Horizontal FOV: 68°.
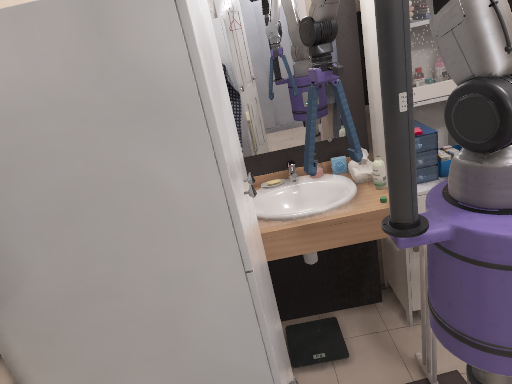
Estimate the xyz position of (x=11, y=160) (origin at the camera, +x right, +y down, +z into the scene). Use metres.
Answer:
(-0.434, -0.056, 0.678)

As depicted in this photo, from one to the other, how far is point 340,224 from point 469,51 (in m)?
1.004

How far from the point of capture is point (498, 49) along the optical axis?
2.183 feet

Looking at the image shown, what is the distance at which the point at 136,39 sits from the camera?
61.1cm

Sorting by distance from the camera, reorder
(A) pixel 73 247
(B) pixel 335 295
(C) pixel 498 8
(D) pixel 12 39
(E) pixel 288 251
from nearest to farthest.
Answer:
(D) pixel 12 39 → (C) pixel 498 8 → (A) pixel 73 247 → (E) pixel 288 251 → (B) pixel 335 295

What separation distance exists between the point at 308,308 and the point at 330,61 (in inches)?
58.59

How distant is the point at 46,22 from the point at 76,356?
2.262ft

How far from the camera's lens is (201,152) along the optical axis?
2.258ft

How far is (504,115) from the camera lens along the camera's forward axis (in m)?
0.658

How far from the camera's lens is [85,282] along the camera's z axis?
783mm

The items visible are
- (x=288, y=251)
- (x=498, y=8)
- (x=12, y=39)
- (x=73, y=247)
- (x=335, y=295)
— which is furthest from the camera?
(x=335, y=295)

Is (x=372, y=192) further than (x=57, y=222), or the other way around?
(x=372, y=192)

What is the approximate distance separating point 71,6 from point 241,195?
1.607ft

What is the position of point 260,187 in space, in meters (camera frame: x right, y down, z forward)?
(0.024, -0.024, 2.076)

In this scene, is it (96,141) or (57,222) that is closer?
(96,141)

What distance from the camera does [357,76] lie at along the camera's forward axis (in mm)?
1881

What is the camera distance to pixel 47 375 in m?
0.874

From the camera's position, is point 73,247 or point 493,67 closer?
point 493,67

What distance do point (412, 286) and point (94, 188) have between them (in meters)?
1.722

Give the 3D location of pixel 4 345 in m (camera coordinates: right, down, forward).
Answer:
(-0.551, 0.336, 0.836)

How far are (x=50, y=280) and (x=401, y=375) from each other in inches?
64.73

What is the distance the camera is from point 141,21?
0.602m

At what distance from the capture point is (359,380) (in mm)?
1812
